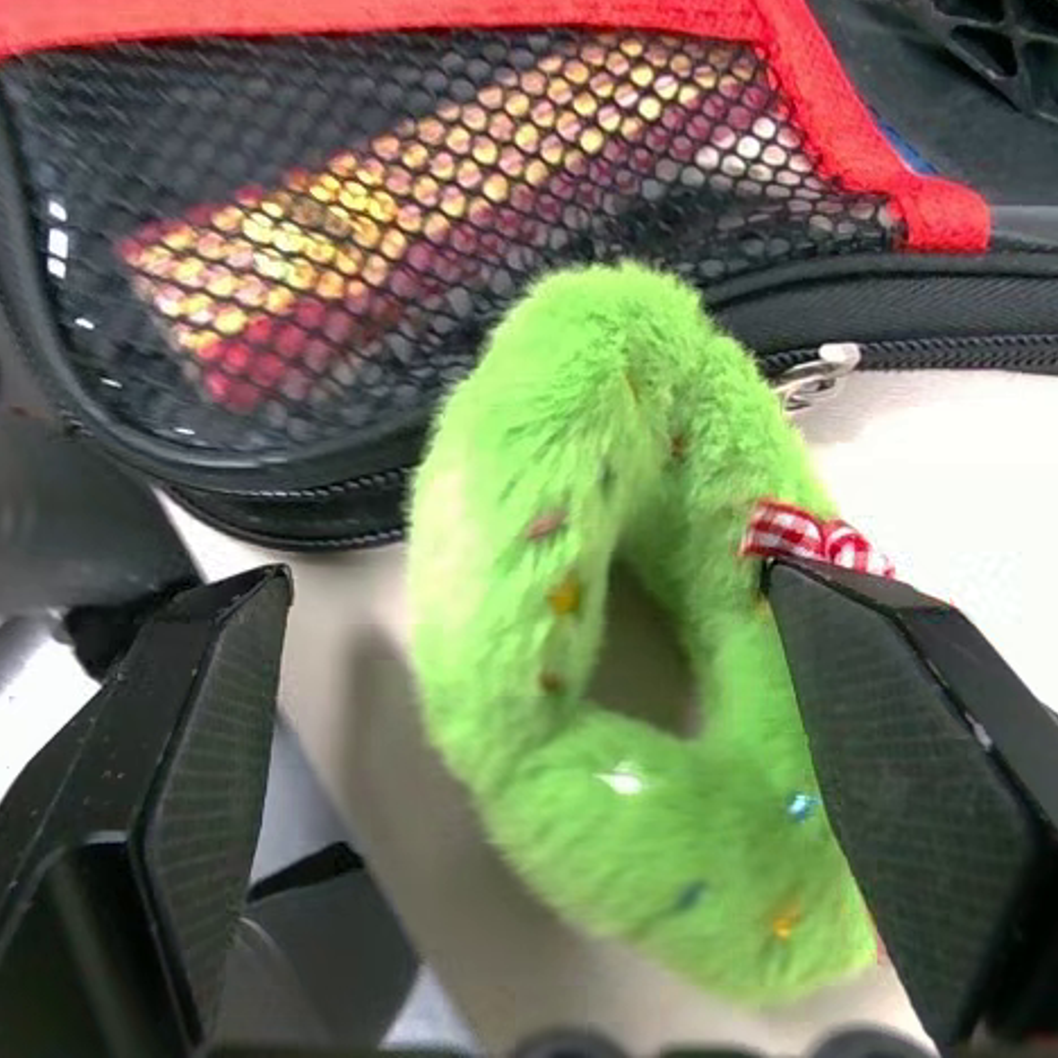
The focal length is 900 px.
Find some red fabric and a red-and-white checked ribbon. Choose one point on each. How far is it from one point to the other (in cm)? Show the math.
Red fabric: at (23, 12), depth ≈ 12.5 cm
Red-and-white checked ribbon: at (783, 527), depth ≈ 10.8 cm
Gap in the image plane ≈ 12.4 cm
Depth gap = 12.5 - 10.8 = 1.7 cm
Distance = √(gap in the image plane² + depth gap²) = √(12.4² + 1.7²) = 12.5 cm
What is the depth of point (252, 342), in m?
0.115
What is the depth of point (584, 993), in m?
0.107
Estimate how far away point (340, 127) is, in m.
0.124
